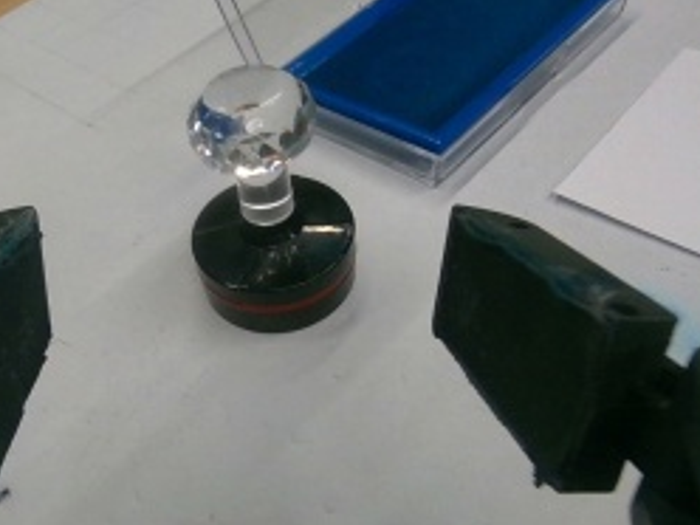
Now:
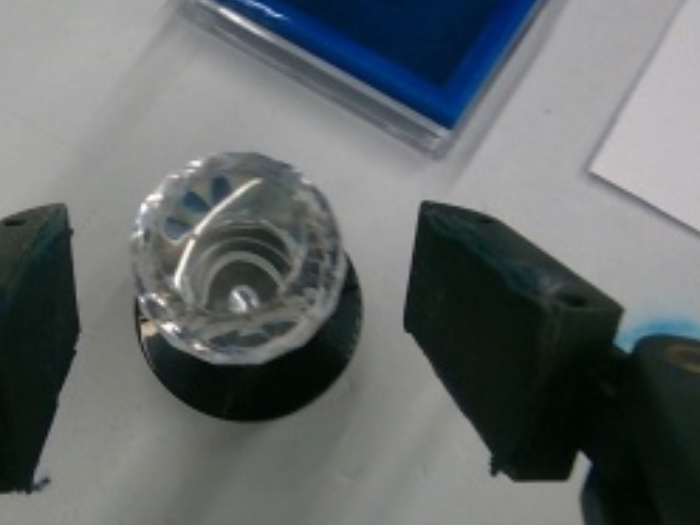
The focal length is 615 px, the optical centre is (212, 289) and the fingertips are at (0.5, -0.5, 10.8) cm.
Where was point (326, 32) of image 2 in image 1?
[359, 105]
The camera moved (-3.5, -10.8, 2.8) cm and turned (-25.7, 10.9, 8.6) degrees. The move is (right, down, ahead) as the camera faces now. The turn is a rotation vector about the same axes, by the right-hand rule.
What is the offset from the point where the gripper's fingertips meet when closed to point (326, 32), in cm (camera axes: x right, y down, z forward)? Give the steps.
Same point in image 1: (359, 105)
Lens distortion: small
Corrected for the turn = (359, 105) rotated by (25.7, -10.9, -8.6) degrees = (202, -279)
Shift in y = -279 − 32 = -311 px
Pixels from centre = -279 − 289 = -568 px
Depth = (focal length × move down − pixels from centre × move ahead) / shift = (615 × (-10.8) − (-568) × 2.8) / (-311) = (-6642 − (-1590.4)) / (-311) = -5051.6 / (-311) = 16.2 cm
Right of the camera = (x − centre x) × depth / focal length = (326 − 212) × 16.2 / 615 = 3.0 cm
Down from the camera = (y − centre y) × depth / focal length = (32 − 289) × 16.2 / 615 = -6.8 cm
From the fingertips = (right, down, depth) − fingertips = (3.0, -6.8, 16.2) − (0.5, -0.5, 10.8) = (2.5, -6.3, 5.4) cm
If I closed now, would that point be between the fingertips? no
